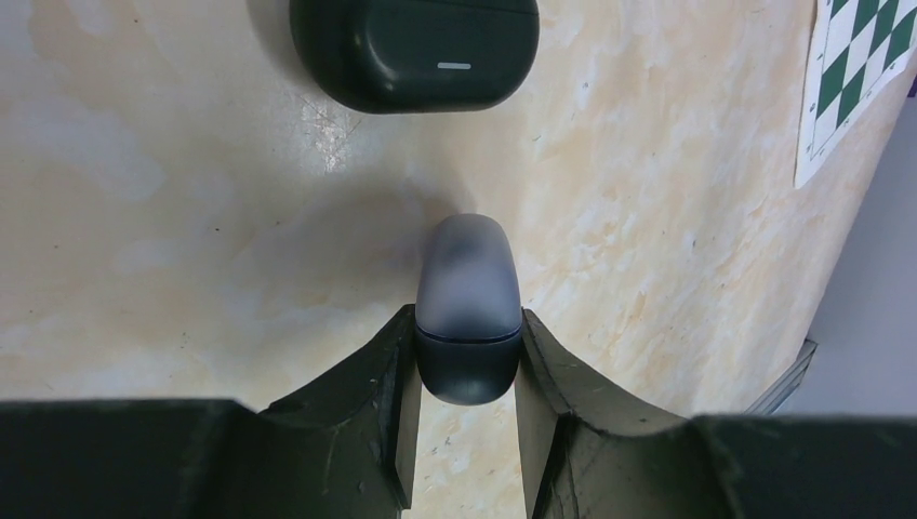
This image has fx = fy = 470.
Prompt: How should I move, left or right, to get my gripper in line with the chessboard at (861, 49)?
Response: right

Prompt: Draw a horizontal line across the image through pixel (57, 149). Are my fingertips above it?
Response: no

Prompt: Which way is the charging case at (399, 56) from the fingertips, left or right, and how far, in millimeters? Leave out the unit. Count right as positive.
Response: -15

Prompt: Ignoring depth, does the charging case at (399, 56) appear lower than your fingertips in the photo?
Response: no

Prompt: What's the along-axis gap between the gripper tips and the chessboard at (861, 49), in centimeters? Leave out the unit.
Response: 25.0

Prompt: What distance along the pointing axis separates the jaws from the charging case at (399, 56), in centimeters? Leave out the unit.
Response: 2.1

